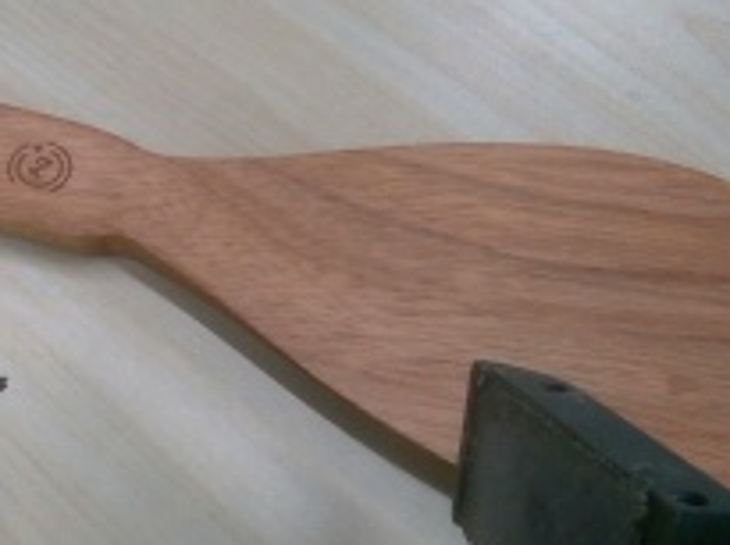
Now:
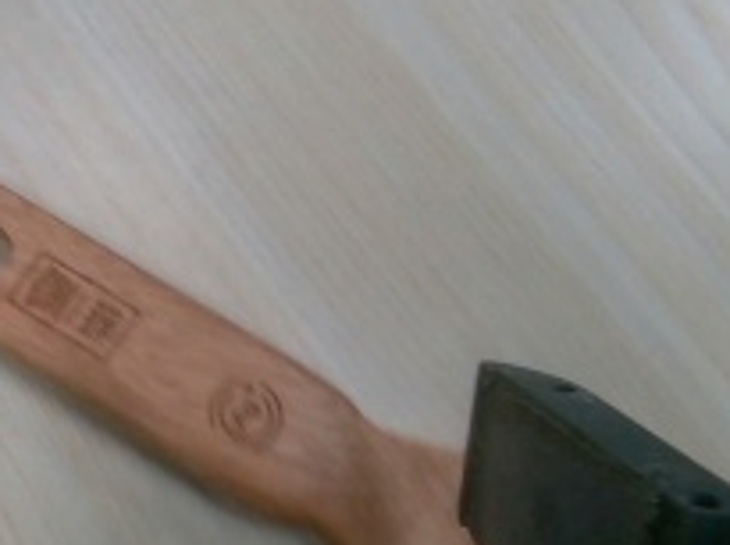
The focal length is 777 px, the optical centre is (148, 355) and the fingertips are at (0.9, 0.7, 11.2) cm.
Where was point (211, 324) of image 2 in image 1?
out of view
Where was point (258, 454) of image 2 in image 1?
[56, 193]
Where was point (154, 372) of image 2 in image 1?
out of view
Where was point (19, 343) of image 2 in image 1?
out of view
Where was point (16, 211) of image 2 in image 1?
out of view
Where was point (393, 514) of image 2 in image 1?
[183, 212]
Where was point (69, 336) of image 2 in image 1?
out of view
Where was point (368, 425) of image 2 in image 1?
[144, 152]
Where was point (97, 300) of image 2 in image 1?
out of view
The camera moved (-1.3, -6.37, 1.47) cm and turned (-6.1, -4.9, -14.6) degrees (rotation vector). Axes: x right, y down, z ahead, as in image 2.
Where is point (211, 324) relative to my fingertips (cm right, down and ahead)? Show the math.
In image 1: out of view, so can't triangulate
Depth: about 13.3 cm
Right of the camera = (x - centre x) * depth / focal length = (211 - 148) * 13.3 / 777 = 1.1 cm
Down from the camera = (y - centre y) * depth / focal length = (324 - 355) * 13.3 / 777 = -0.5 cm
From the fingertips = (right, down, depth) - fingertips = (1.1, -0.5, 13.3) - (0.9, 0.7, 11.2) = (0.2, -1.2, 2.1) cm
Would closing now pinch that exact spot? no
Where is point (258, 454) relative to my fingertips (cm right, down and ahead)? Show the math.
In image 1: (56, 193)
Lens distortion: small
With the camera's turn undone = (56, 193) rotated by (6.1, 4.9, 14.6) degrees = (176, 96)
Parallax in y = 96 - 454 = -358 px
Pixels from centre = 96 - 355 = -259 px
Depth = (focal length * move down - pixels from centre * move ahead) / parallax = (777 * (-6.37) - (-259) * 1.47) / (-358) = (-4949.49 - (-380.73)) / (-358) = -4568.76 / (-358) = 12.8 cm
Right of the camera = (x - centre x) * depth / focal length = (258 - 148) * 12.8 / 777 = 1.8 cm
Down from the camera = (y - centre y) * depth / focal length = (454 - 355) * 12.8 / 777 = 1.6 cm
From the fingertips = (right, down, depth) - fingertips = (1.8, 1.6, 12.8) - (0.9, 0.7, 11.2) = (0.9, 0.9, 1.6) cm
Would closing now pinch that exact spot? maybe
